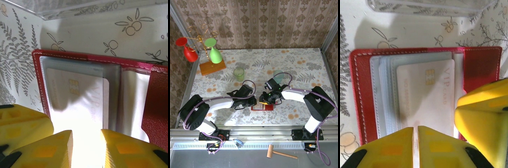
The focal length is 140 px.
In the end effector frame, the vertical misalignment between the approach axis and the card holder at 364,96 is 2.3 cm up.
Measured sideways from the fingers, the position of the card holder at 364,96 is 3.4 cm left.
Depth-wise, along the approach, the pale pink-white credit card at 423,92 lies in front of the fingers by 1.8 cm.
